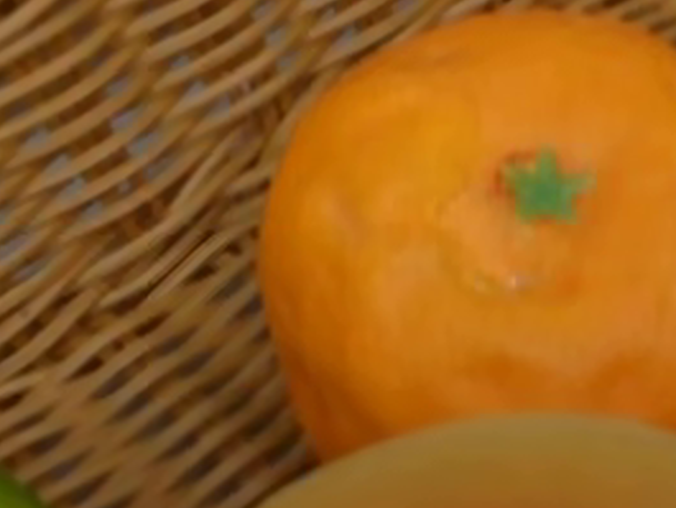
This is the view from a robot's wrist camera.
Give an estimate of the distance between the orange tangerine located at column 539, row 233 and the surface at column 429, row 75.

3.1 cm

From where this photo was taken, how far away is the surface at column 8, row 396?

26.9 cm

Which one is farther, camera-wise: the orange tangerine located at column 539, row 233 or the surface at column 174, row 476?

the surface at column 174, row 476

Estimate the true distance between the surface at column 378, row 282 and the surface at column 182, row 264.

7.5 cm

Of the surface at column 559, row 72 and the surface at column 182, row 264, which sits deeper in the scene?

the surface at column 182, row 264

Distance of the surface at column 429, row 75 from the lens?

22.7 cm

What's the range from the camera to the surface at column 304, row 167?

22.6 cm

Estimate depth: the surface at column 378, row 282.

21.1 cm

